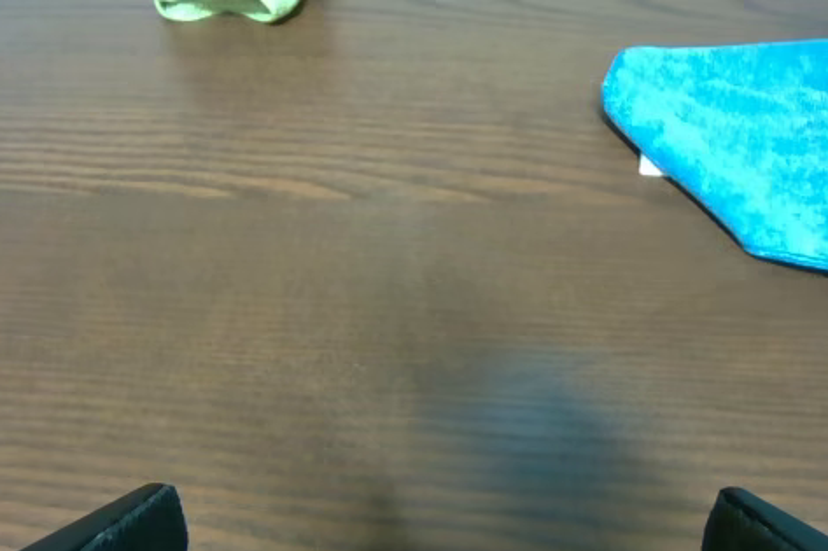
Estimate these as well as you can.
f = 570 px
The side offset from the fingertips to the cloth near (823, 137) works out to twenty-two centimetres right.
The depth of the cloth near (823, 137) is thirty-three centimetres.
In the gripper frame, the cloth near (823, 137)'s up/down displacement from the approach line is two centimetres up.
